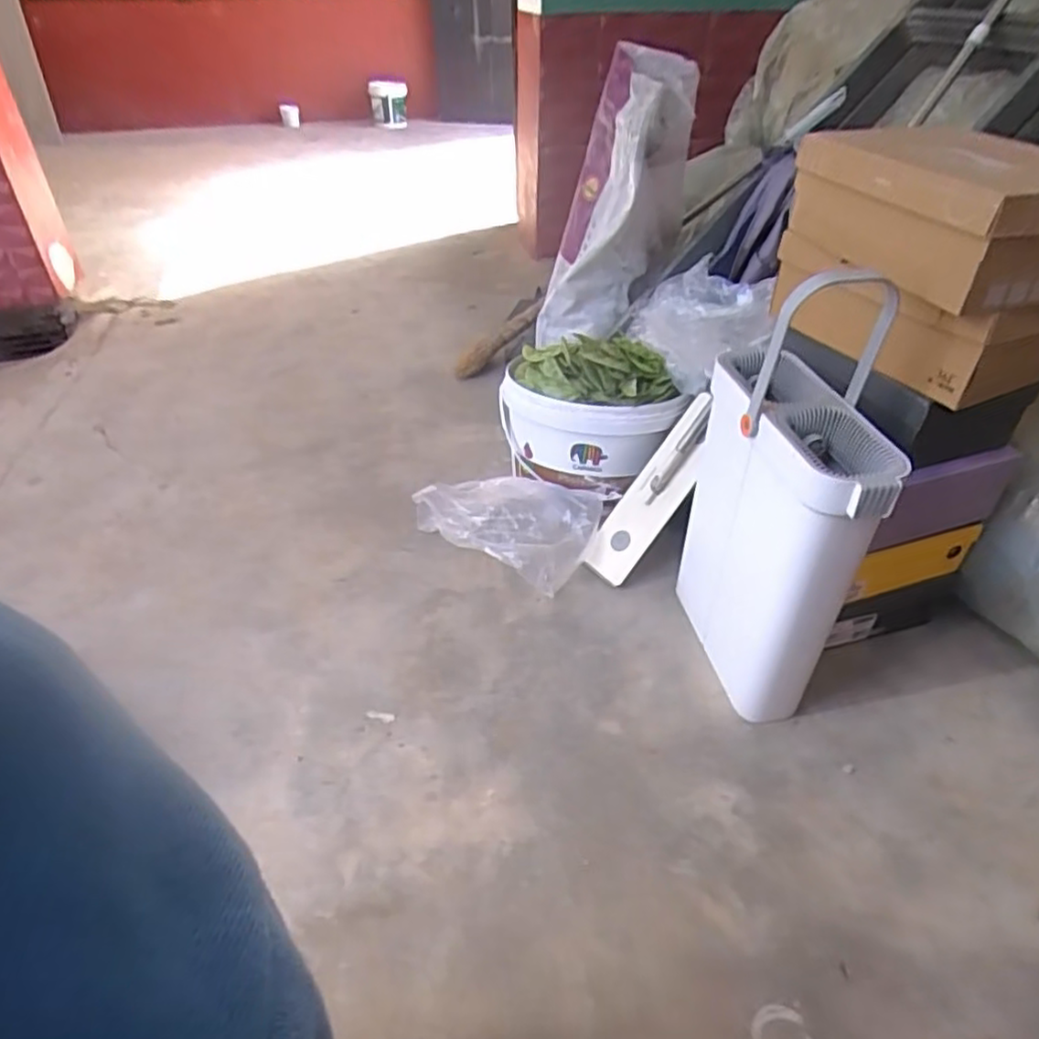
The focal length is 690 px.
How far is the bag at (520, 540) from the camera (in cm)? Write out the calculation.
Edge pixels: (415, 493), (572, 576)
Physical size ≈ 33.5 cm
Apparent size = √((572 - 415)² + (576 - 493)²) = 178 px
Distance = focal length · physical size / apparent size = 690 · 33.5 / 178 = 129.9 cm
